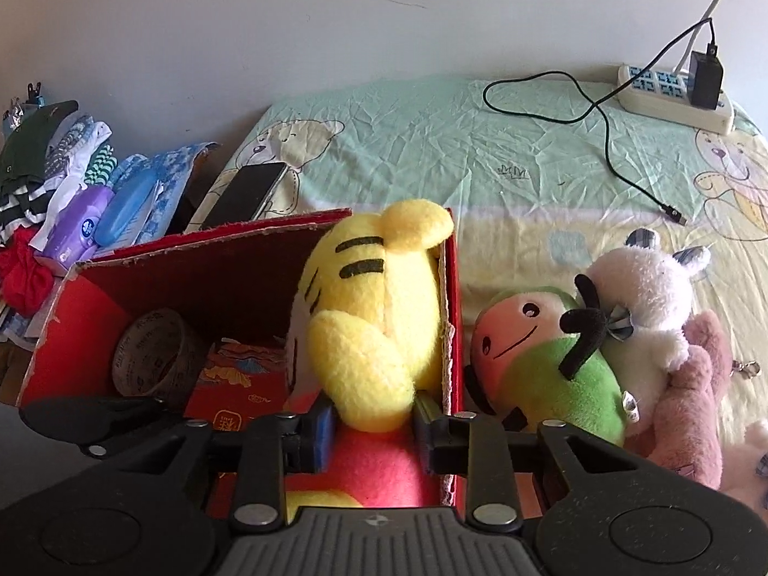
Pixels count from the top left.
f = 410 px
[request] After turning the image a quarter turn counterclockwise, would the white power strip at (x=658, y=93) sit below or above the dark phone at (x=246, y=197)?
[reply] Above.
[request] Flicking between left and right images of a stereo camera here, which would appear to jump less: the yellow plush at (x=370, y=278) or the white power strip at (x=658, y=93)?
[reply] The white power strip.
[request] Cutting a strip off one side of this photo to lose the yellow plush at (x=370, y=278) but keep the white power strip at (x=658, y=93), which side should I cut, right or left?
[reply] Left.
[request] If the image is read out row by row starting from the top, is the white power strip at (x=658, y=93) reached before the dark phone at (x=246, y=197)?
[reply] Yes.
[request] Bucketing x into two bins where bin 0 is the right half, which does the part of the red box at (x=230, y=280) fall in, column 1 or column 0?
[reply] Column 1.
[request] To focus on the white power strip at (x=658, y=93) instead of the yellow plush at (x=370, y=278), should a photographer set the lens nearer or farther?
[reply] Farther.
